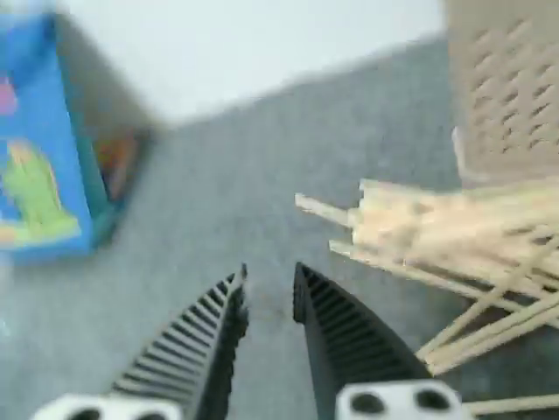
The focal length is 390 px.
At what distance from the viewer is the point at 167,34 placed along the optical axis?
1.421 feet

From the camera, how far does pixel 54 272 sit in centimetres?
44.8

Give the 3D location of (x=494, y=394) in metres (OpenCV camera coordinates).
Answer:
(0.122, 0.105, 0.225)

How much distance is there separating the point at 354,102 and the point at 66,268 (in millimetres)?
365

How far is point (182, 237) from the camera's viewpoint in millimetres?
400

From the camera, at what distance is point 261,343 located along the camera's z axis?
297mm

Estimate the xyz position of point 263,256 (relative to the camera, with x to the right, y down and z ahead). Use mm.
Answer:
(-14, 41, 344)

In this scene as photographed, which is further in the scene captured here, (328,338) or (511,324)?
(511,324)

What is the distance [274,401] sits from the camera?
0.882 feet

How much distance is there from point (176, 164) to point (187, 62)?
0.12m

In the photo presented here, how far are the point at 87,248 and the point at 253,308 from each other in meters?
0.20

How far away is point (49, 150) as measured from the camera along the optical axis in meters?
0.41

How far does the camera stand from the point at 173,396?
0.258ft

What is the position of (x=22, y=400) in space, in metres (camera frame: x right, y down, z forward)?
(-0.233, 0.172, 0.355)

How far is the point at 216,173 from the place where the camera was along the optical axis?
439mm

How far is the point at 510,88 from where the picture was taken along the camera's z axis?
22.6 cm

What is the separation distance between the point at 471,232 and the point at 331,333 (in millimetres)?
217

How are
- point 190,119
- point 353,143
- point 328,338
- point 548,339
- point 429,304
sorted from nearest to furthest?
point 328,338 → point 548,339 → point 429,304 → point 353,143 → point 190,119

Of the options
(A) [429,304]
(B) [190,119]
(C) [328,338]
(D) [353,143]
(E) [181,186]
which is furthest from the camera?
(B) [190,119]

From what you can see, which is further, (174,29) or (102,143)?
(102,143)

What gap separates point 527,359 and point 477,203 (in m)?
0.11

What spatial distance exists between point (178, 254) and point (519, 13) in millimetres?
322
